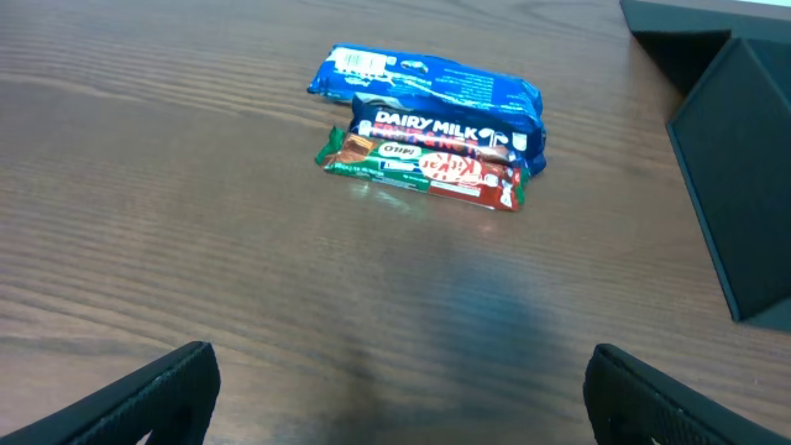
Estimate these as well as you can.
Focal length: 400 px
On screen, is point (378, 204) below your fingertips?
no
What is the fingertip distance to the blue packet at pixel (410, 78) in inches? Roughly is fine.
9 in
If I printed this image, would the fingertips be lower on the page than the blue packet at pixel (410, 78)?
yes
